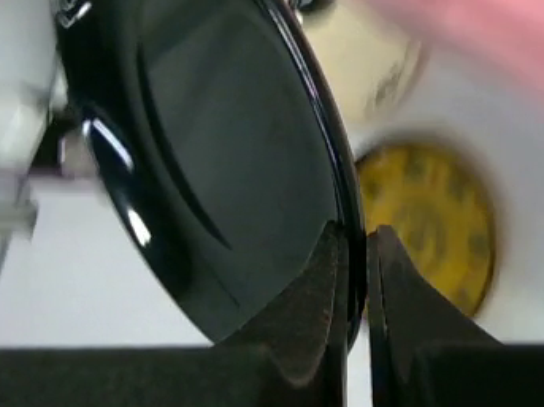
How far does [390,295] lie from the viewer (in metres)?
0.10

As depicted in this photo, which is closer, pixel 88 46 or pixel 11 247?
pixel 88 46

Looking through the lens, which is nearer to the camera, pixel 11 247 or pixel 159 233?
pixel 159 233

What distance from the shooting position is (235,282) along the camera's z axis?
0.731 feet

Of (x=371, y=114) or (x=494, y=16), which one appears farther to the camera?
(x=371, y=114)

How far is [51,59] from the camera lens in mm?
923

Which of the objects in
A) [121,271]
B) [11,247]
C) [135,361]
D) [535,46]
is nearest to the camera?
[135,361]

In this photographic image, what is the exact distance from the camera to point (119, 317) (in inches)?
29.94

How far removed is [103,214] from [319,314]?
72.0 cm

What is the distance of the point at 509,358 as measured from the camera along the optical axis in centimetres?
3.3

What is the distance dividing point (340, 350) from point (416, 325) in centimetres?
1.3

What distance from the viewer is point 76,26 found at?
0.788 feet

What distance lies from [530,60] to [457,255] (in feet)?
0.47

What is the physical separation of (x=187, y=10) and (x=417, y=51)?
286 mm

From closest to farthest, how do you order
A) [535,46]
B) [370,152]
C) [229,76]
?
[229,76] < [535,46] < [370,152]

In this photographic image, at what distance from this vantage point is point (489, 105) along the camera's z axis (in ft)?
1.31

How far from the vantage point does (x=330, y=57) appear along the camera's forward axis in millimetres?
504

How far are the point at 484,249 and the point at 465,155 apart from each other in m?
0.07

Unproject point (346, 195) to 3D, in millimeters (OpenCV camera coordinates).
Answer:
(16, -2, 135)

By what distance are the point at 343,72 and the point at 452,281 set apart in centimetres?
18.8

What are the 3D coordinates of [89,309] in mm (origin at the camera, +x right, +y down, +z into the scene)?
(-217, 127, 814)

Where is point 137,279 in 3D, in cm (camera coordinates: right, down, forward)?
(-14.5, 8.2, 72.8)

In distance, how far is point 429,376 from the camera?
0.04 meters
